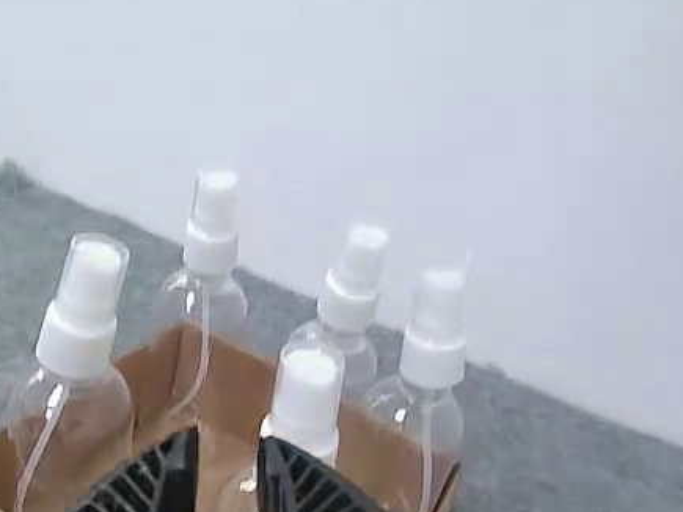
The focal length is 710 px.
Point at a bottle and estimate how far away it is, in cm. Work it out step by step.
Location: (68, 420)
Edges: (22, 381), (124, 381)
Size in pixels = 124 - 22 = 102 px
Real size ~ 3.4 cm
Depth = focal length * real size / size in pixels = 710 * 3.4 / 102 = 23.7 cm
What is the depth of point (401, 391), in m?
0.28
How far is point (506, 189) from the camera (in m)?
0.46
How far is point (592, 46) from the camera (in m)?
0.41
